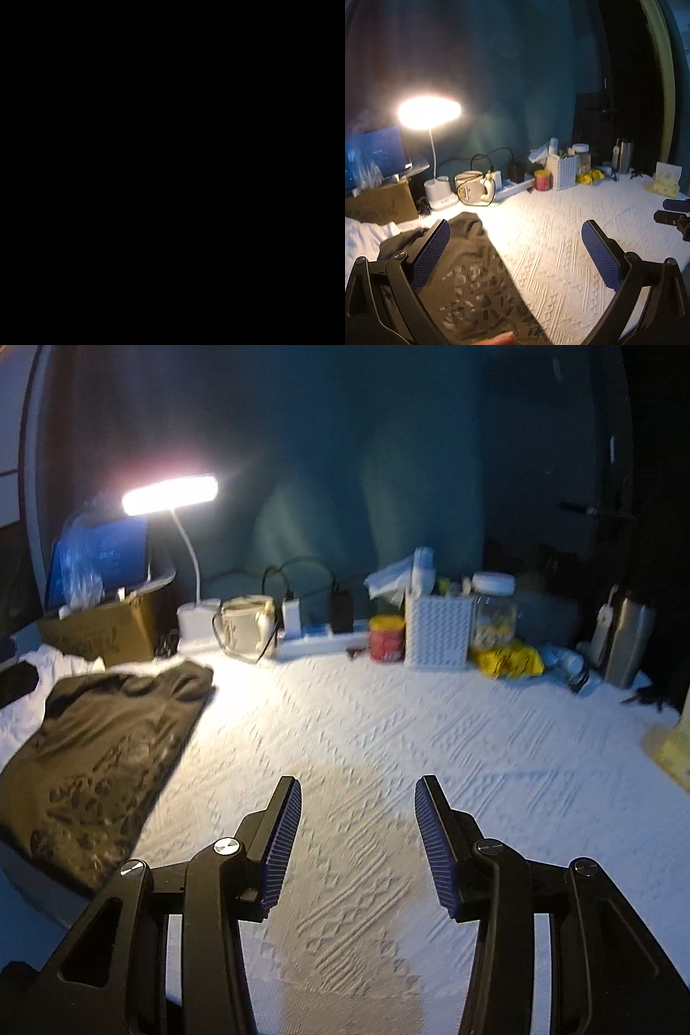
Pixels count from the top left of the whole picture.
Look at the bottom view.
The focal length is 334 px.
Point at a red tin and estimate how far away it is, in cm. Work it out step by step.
Position in the image: (387, 639)
Opposite edges: (385, 662), (387, 614)
Apparent span = √((387 - 385)² + (662 - 614)²) = 48 px
Real span ≈ 7.8 cm
Depth = focal length · real span / apparent span = 334 · 7.8 / 48 = 54.3 cm
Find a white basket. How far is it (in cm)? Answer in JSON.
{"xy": [438, 631], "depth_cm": 46.5}
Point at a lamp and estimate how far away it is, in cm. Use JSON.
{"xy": [171, 496], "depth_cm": 36.9}
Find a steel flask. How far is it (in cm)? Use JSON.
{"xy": [629, 641], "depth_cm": 38.7}
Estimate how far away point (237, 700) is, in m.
0.435
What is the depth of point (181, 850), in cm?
23.8
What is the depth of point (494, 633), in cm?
45.3
